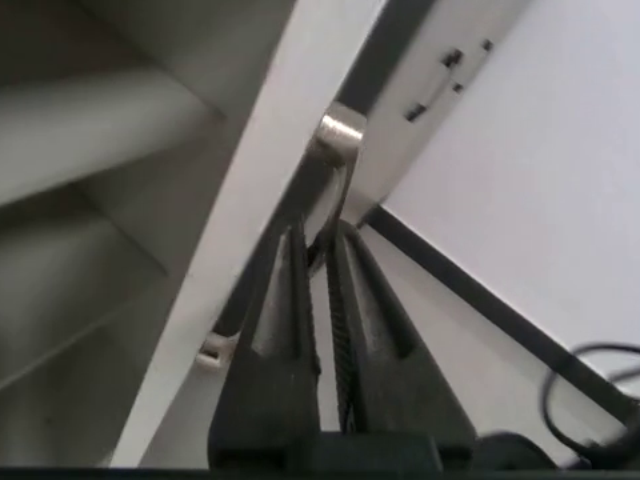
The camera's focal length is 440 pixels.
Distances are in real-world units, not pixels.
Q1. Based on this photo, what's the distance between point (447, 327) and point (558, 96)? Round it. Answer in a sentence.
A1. A string stretched from point (447, 327) to point (558, 96) would measure 53 centimetres.

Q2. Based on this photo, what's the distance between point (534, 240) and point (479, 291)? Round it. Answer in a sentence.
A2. A string stretched from point (534, 240) to point (479, 291) would measure 18 centimetres.

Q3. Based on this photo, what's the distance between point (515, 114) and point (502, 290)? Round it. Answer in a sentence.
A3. A string stretched from point (515, 114) to point (502, 290) would measure 42 centimetres.

